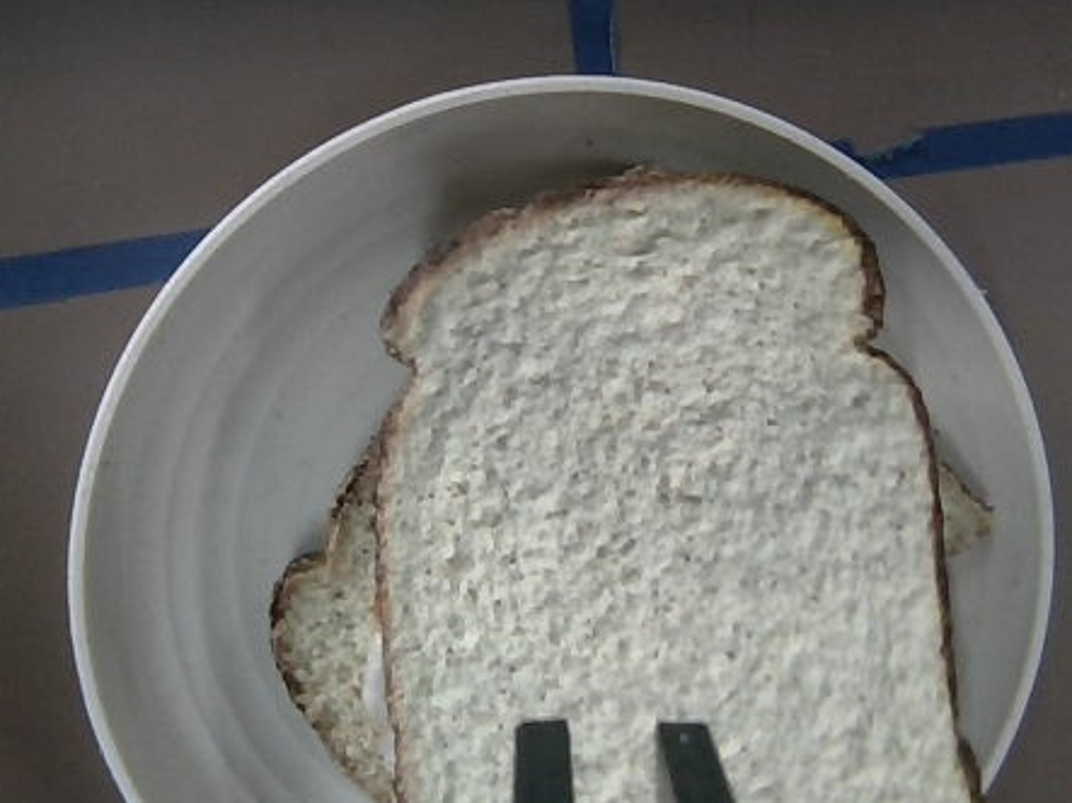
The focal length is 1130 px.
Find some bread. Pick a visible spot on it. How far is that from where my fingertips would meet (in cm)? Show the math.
Where the fingertips would meet: pixel (612, 792), depth ≈ 16.0 cm
Bread: pixel (656, 506), depth ≈ 20.8 cm
Ahead = object depth - fingertip depth = 20.8 - 16.0 = 4.8 cm
Right of the fingertips ≈ 1.2 cm
Down from the fingertips ≈ -3.5 cm
Distance = sqrt(ahead^2 + right^2 + down^2) = sqrt(4.8^2 + 1.2^2 + (-3.5)^2) = 6.1 cm
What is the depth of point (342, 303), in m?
0.226
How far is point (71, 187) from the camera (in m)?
0.229
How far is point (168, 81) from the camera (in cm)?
22.9
